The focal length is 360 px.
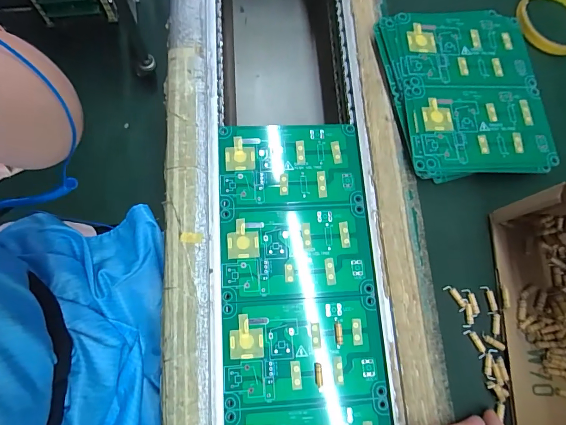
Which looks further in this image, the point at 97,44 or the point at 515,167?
the point at 97,44

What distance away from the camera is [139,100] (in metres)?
1.13

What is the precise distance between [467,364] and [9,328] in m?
0.35

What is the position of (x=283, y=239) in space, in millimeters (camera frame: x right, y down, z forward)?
(0, 25, 332)

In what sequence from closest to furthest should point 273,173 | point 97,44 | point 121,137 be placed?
point 273,173, point 97,44, point 121,137

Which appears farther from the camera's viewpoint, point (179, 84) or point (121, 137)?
point (121, 137)

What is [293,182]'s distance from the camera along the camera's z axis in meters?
0.35

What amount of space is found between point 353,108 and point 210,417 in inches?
12.26

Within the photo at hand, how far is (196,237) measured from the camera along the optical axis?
0.31 metres

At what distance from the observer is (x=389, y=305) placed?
316mm

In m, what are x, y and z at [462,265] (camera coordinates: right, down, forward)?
(0.163, 0.048, 0.331)

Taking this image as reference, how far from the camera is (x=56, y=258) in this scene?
0.40 metres

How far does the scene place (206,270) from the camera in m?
0.31

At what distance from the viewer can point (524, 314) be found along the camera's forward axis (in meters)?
0.32

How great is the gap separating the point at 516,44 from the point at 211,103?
0.32 metres

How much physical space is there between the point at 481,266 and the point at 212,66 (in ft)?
1.05

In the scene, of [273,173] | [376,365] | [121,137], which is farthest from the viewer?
[121,137]

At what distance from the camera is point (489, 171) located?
1.106 ft

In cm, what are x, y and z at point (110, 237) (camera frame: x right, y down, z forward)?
(-23.0, 3.3, 47.6)

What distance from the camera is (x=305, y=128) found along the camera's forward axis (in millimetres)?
364

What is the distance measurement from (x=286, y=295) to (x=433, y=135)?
199 mm

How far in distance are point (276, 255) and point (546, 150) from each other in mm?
274

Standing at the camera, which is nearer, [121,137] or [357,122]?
[357,122]
